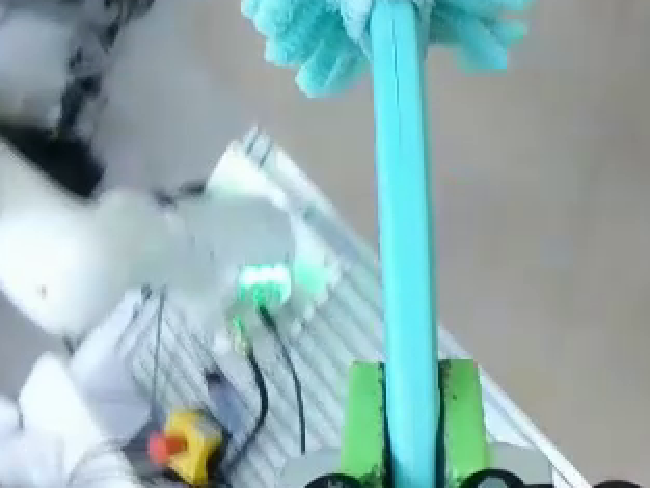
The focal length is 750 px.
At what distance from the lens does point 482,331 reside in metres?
0.648

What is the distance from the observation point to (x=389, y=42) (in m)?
0.133

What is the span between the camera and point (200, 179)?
207.2cm

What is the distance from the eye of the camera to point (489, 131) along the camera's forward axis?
0.644m

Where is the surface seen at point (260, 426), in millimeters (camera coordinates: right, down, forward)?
(-87, 243, 975)

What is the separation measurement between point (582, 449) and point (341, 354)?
1.212ft

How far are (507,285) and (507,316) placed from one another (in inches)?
1.07

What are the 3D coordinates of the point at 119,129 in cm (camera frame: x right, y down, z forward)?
(-65.7, -35.5, 230.5)

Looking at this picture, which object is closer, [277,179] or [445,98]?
[445,98]

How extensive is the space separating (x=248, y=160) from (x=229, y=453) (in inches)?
15.61

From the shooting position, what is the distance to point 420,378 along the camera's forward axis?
12.7 centimetres

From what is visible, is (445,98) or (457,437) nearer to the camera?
(457,437)

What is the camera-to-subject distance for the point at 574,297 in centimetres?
59.9

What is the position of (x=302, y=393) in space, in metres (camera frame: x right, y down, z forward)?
(-0.030, 0.189, 0.937)

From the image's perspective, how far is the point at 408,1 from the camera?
133 millimetres

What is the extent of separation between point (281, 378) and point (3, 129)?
67.41 inches

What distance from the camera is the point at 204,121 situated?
2073mm

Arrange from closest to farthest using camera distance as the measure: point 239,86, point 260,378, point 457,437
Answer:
point 457,437
point 239,86
point 260,378

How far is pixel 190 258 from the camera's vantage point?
0.821 m

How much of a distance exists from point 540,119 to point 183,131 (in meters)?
1.629

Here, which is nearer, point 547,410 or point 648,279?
point 648,279

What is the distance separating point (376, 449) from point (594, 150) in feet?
1.721

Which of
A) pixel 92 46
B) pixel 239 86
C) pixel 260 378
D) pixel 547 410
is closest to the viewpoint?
pixel 547 410
